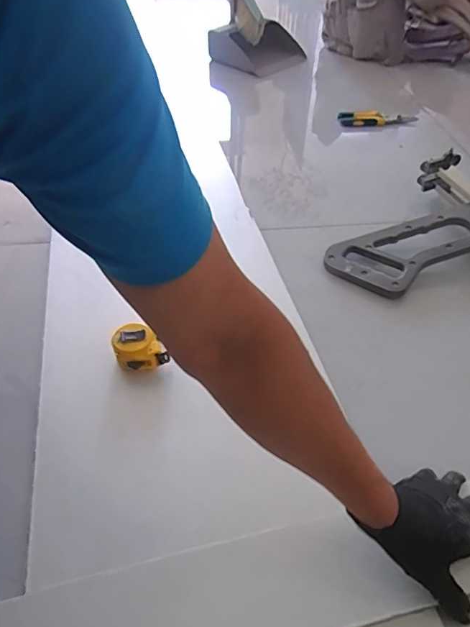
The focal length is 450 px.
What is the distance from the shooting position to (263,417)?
1.169 feet

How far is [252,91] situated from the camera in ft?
4.802

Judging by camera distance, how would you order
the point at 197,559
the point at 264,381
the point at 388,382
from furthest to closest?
1. the point at 388,382
2. the point at 197,559
3. the point at 264,381

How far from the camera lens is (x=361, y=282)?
0.714 m

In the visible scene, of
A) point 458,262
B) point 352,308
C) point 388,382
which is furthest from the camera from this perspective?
point 458,262

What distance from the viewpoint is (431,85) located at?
57.24 inches

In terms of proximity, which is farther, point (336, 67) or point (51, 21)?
point (336, 67)

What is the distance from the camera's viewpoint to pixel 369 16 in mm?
1370

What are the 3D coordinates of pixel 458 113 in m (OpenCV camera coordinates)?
(0.720, -0.646, 1.447)

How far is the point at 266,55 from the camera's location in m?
1.306

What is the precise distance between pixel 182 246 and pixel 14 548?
396 millimetres

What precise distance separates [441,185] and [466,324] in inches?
12.68

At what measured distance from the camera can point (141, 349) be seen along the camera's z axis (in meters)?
0.587

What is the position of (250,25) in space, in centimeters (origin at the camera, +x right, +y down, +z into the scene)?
(4.5, -83.2, 129.6)

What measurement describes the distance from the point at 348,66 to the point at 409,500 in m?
1.458

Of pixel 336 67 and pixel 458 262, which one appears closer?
pixel 458 262

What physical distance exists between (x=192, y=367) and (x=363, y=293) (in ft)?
1.518

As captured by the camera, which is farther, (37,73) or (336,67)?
(336,67)

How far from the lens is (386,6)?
1332mm

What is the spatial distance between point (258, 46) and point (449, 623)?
139.3 centimetres

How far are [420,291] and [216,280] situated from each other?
1.808ft

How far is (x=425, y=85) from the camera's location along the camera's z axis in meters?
1.467

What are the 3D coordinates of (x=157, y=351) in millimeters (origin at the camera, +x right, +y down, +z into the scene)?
(-102, 49, 592)
